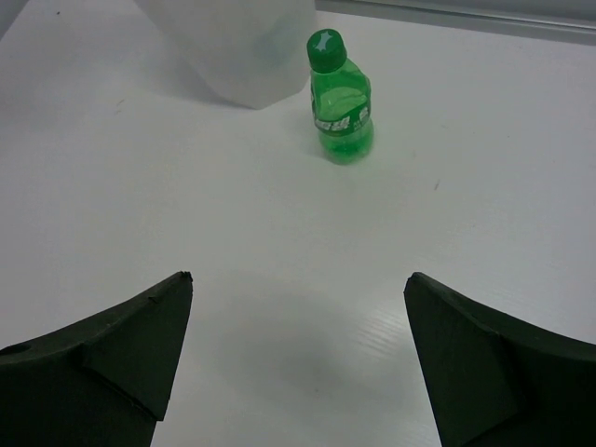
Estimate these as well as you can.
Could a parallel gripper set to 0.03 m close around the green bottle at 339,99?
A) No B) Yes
A)
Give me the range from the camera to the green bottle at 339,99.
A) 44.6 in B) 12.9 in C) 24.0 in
B)
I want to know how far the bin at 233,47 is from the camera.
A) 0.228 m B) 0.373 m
B)
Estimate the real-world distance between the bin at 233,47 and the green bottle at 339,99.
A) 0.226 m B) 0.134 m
B)
